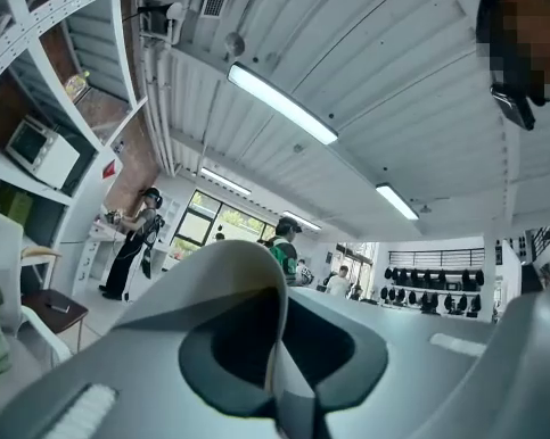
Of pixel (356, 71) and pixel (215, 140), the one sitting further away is pixel (215, 140).
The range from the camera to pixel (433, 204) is 7.9 ft.
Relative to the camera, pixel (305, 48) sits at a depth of 3.6 ft.
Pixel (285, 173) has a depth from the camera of 10.6 ft.
